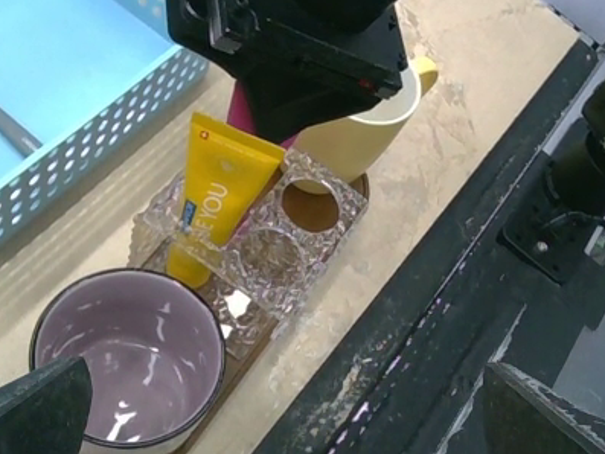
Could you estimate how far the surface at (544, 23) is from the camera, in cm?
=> Estimated at 74.5 centimetres.
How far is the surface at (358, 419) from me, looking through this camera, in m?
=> Roughly 0.443 metres from the viewpoint.
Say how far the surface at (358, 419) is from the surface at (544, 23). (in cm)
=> Just about 52.5 centimetres.
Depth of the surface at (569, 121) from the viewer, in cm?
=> The camera is 67.4 centimetres from the surface at (569, 121).
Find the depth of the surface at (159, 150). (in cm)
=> Close to 50.4 centimetres.
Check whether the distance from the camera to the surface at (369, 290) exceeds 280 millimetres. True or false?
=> true
